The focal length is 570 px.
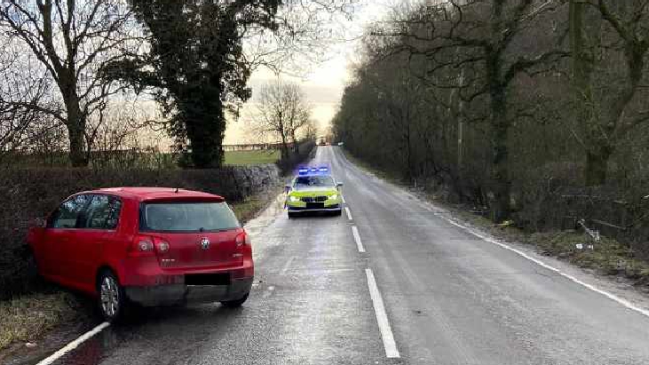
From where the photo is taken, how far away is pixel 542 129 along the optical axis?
2549 centimetres

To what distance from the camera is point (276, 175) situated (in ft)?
162

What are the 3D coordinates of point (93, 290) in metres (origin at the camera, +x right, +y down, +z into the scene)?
(-2.89, 1.36, 7.05)

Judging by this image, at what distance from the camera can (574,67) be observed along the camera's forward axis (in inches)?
693

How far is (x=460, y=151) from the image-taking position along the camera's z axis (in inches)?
1210

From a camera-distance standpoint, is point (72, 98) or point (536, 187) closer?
point (72, 98)

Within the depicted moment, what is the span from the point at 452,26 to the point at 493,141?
15.1 feet

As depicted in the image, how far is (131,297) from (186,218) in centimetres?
116

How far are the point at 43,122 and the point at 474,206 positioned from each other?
20.3 meters

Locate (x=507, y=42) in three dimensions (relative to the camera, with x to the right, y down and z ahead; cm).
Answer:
(616, -473, 1939)

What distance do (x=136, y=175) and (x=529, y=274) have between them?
31.7ft

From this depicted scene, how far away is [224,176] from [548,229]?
1457 centimetres

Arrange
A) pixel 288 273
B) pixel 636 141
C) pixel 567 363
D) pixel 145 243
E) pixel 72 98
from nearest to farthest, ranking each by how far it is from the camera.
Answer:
pixel 567 363, pixel 145 243, pixel 288 273, pixel 72 98, pixel 636 141

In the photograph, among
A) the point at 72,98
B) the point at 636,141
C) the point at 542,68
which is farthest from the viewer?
the point at 542,68

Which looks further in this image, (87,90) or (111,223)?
(87,90)

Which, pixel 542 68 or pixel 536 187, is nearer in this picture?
pixel 536 187

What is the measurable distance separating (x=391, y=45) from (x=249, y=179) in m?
14.3

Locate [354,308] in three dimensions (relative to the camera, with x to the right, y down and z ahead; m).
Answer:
(0.40, 1.66, 7.54)

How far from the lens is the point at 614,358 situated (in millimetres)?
5520

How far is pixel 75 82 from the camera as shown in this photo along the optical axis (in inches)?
553

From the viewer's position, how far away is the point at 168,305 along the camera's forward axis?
6.91m

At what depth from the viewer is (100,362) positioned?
537cm

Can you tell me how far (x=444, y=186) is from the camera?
36.5 metres
